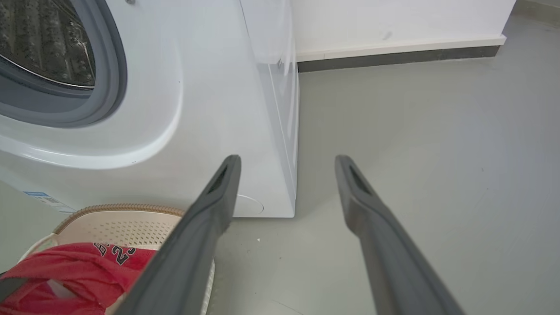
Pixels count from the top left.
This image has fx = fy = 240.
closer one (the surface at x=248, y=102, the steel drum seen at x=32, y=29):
surface at x=248, y=102
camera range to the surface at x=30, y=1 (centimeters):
50.1
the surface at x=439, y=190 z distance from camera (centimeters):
52.9
